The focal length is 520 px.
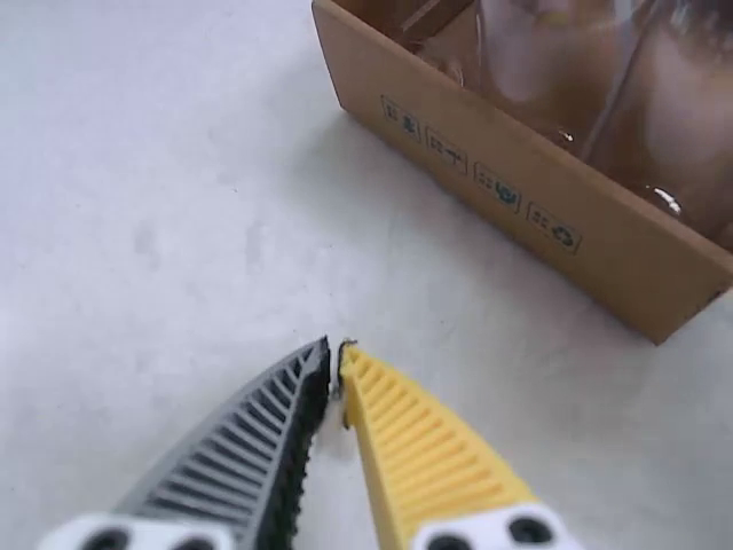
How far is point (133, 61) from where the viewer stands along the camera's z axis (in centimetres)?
26.9

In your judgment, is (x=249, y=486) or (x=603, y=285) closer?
(x=249, y=486)

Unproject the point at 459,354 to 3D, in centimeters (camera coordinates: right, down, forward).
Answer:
(3.0, 2.5, 16.9)

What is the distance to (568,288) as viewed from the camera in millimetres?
174

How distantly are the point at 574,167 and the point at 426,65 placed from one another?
0.181ft

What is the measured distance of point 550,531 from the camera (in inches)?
2.97

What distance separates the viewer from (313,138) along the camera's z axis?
8.84 inches

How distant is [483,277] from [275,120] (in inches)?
4.73

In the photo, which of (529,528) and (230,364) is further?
(230,364)

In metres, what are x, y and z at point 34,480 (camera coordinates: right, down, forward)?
(-0.111, 0.068, 0.172)

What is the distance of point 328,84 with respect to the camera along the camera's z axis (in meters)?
0.239

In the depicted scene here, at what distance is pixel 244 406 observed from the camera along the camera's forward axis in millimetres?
106

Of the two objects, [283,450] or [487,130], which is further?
[487,130]

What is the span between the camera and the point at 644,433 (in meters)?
0.150

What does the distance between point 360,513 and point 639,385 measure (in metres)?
0.092

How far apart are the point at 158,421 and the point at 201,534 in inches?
4.54

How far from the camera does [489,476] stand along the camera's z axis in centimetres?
8.9

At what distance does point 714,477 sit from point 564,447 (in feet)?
0.130

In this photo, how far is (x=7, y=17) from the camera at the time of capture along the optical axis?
12.18 inches

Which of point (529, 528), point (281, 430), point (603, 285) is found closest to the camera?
point (529, 528)

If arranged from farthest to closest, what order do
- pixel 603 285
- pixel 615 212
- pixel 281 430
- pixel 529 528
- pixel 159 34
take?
pixel 159 34 → pixel 603 285 → pixel 615 212 → pixel 281 430 → pixel 529 528

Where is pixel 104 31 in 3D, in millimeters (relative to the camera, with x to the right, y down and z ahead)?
(-145, -135, 285)

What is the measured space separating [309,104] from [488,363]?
0.464ft
